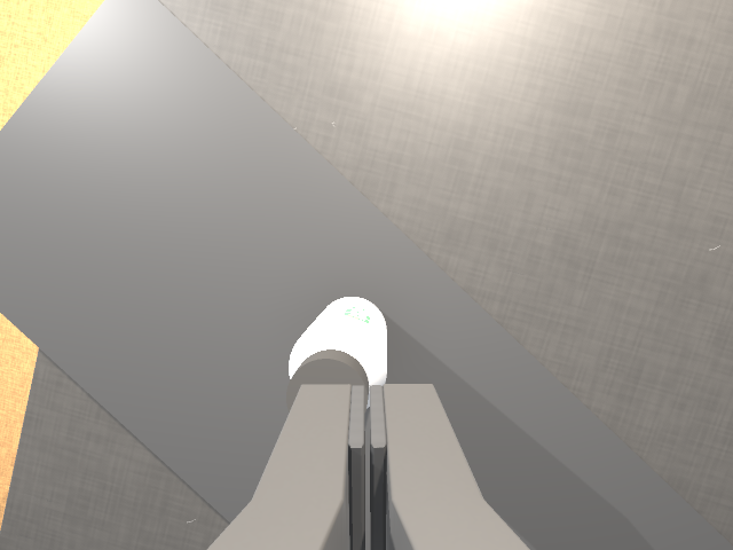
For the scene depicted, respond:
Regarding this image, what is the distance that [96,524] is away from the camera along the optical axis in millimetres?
290

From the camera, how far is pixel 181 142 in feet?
0.864

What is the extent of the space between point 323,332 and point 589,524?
22.9cm

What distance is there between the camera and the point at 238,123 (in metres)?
0.261

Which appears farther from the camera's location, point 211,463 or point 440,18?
point 211,463

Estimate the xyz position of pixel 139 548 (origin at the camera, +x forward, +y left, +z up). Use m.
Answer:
(0.290, 0.156, -0.187)

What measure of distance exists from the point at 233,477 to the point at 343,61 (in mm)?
274

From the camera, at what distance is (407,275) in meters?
0.264

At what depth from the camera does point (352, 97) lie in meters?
0.258

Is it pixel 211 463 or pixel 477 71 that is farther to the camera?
pixel 211 463

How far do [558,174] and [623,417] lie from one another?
158 mm

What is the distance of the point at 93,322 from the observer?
0.905 ft

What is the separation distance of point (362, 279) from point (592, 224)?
0.473ft

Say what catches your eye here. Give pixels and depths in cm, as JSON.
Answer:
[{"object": "bottle", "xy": [341, 348], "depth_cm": 17.0}]

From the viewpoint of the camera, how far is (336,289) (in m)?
0.267

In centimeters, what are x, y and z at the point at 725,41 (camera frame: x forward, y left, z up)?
(24.6, -20.8, 13.5)

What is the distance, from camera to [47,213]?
0.271 metres
